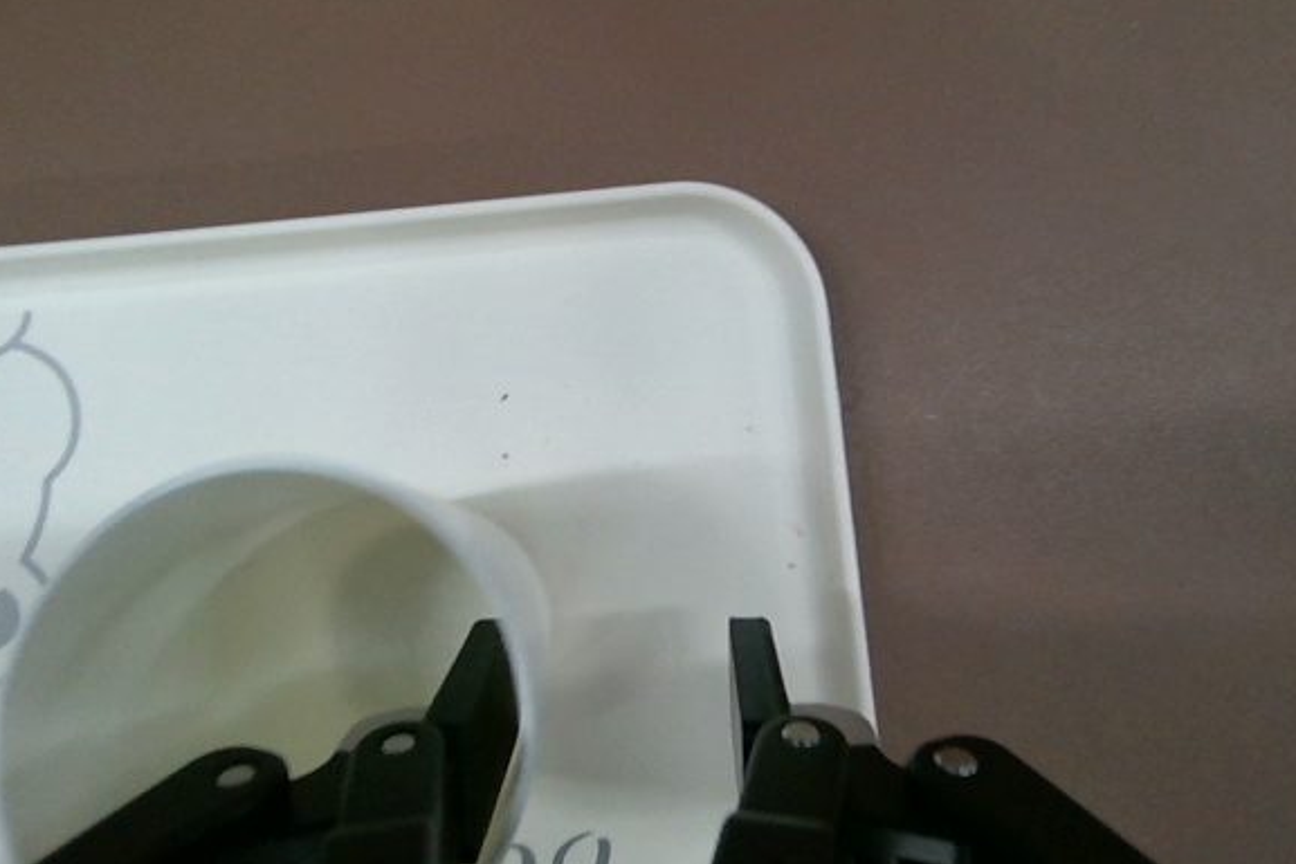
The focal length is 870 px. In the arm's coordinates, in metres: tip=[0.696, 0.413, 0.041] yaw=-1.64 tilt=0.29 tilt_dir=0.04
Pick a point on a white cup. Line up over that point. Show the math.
White cup: at (243, 672)
Spot straight below the gripper: (636, 631)
Gap right in the picture ≈ -0.081 m
Gap up in the picture ≈ -0.004 m
Picture right, in the arm's axes = (cos(yaw), sin(yaw)) = (cos(-1.64), sin(-1.64)) = (-0.069, -0.998)
Picture up, in the arm's axes = (-sin(yaw), cos(yaw)) = (0.998, -0.069)
Move = gap right · picture right + gap up · picture up = -0.081 · (-0.069, -0.998) + (-0.004) · (0.998, -0.069) = (0.002, 0.081) m
Goal = tip + move = (0.696, 0.413) + (0.002, 0.081) = (0.698, 0.494) m
Distance to move = √(0.002² + 0.081²) = 0.081 m
Lined up before the move (within 0.02 m)? 0.081 ≥ 0.02, so no
